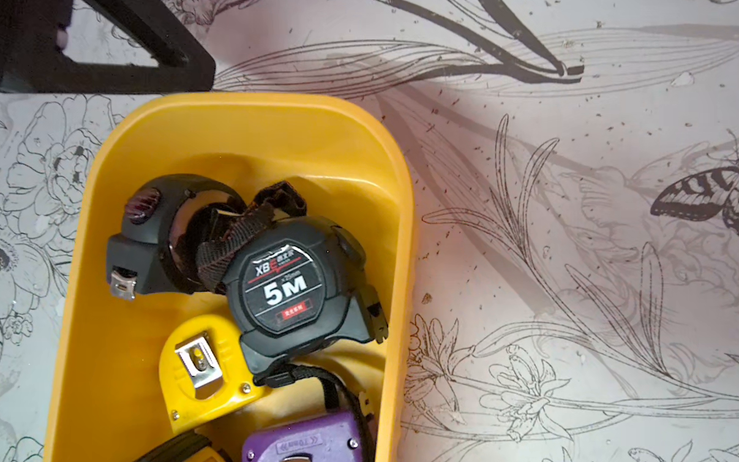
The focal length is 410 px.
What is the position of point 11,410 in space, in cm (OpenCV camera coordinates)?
(-23.6, 11.5, 30.9)

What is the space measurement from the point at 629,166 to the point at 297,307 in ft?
0.593

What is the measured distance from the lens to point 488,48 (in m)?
0.239

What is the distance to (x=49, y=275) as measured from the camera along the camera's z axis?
317 mm

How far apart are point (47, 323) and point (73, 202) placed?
78mm

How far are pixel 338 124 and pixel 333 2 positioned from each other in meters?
0.109

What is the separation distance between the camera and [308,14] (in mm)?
282

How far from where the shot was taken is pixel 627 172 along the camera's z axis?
20.2cm

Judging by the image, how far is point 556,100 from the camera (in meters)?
0.221

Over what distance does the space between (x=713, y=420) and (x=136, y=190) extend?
1.015 ft

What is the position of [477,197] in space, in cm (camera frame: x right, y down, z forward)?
(6.1, -1.7, 22.6)

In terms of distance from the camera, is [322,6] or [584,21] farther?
[322,6]

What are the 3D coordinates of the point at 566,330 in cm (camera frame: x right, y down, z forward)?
(10.3, 4.8, 19.9)

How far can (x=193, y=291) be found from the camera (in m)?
0.222

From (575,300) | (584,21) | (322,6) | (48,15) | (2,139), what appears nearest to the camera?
(48,15)

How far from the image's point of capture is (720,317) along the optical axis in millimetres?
176

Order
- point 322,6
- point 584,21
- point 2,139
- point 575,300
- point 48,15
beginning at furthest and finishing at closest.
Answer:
point 2,139 → point 322,6 → point 584,21 → point 575,300 → point 48,15

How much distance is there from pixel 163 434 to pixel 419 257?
0.173m

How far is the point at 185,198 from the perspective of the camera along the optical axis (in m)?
0.219

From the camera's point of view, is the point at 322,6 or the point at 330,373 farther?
the point at 322,6

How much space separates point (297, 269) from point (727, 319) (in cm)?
21.0

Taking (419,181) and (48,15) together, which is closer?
(48,15)

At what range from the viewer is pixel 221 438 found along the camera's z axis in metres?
0.246
